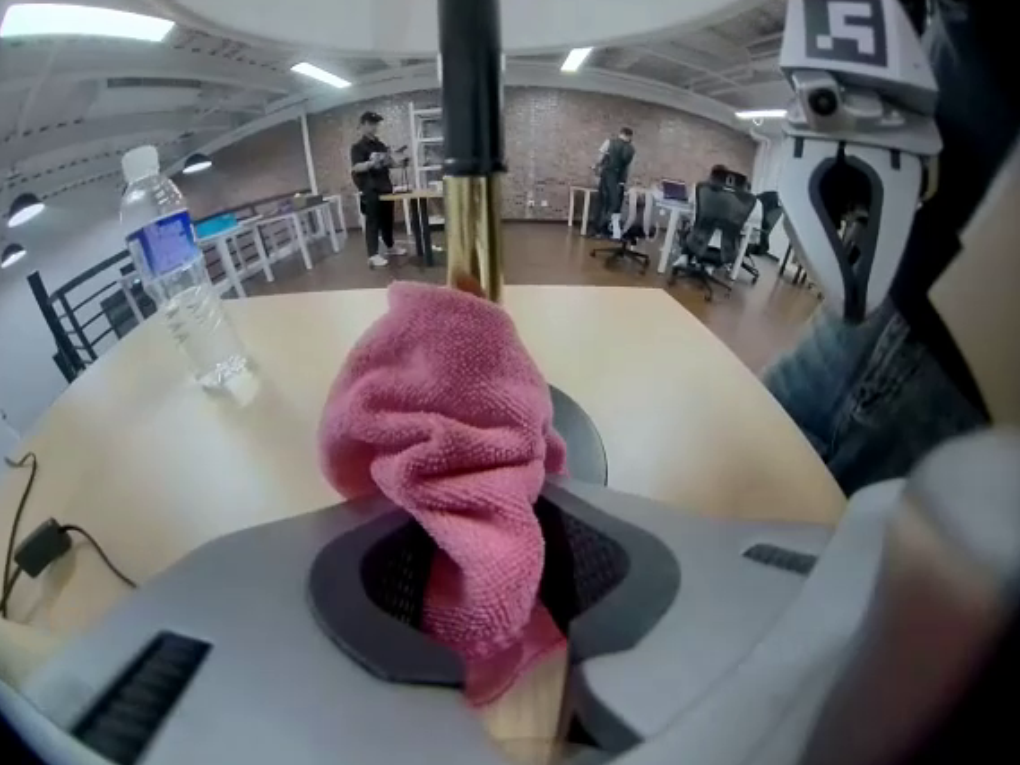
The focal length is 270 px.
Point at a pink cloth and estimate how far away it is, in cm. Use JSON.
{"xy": [438, 407], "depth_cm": 7.6}
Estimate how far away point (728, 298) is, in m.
1.99
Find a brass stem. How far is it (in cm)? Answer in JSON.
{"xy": [470, 197], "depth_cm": 6.4}
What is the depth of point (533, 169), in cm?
394.0
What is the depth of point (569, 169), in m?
3.90
